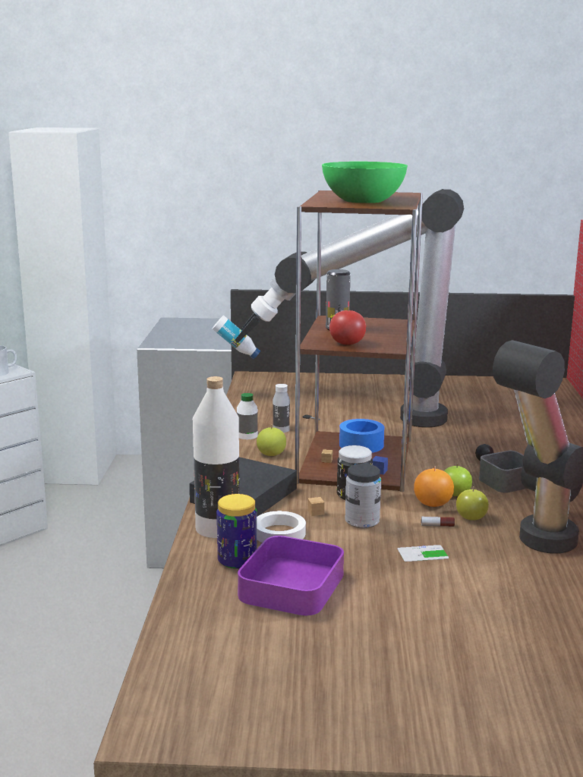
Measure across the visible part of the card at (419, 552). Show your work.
True span ~ 8.5 cm
Opposite edges: (401, 554), (445, 551)
Span in pixels = sqrt((445 - 401)**2 + (554 - 551)**2) = 44 px
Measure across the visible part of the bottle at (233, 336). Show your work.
True span ~ 13.8 cm
Opposite edges: (217, 322), (256, 355)
Span in pixels = sqrt((256 - 217)**2 + (355 - 322)**2) = 51 px
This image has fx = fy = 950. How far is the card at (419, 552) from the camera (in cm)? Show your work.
Depth = focal length * true span / span in pixels = 950 * 8.5 / 44 = 183.5 cm
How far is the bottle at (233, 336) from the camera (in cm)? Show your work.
Depth = focal length * true span / span in pixels = 950 * 13.8 / 51 = 257.1 cm
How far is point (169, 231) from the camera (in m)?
4.177
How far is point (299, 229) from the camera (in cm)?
191.7
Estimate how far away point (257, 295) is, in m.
2.819
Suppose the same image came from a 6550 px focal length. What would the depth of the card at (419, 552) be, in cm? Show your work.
Depth = focal length * true span / span in pixels = 6550 * 8.5 / 44 = 1265.3 cm
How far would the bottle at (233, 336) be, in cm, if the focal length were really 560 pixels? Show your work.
Depth = focal length * true span / span in pixels = 560 * 13.8 / 51 = 151.5 cm
